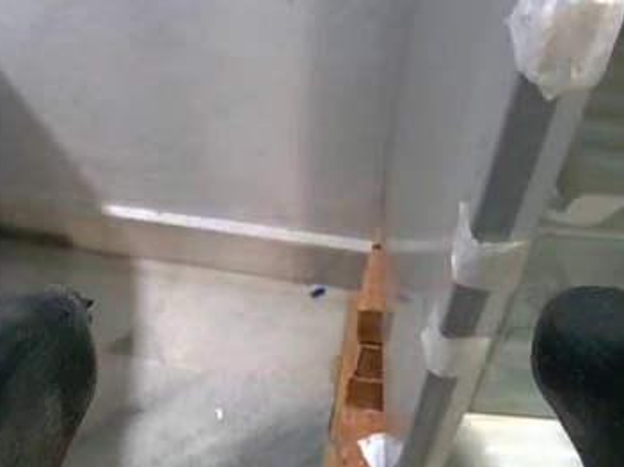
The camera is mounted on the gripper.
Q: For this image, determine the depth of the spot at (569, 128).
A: 31.7 centimeters
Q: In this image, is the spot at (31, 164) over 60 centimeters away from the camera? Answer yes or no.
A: Yes
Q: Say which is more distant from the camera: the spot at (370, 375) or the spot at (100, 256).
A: The spot at (100, 256)
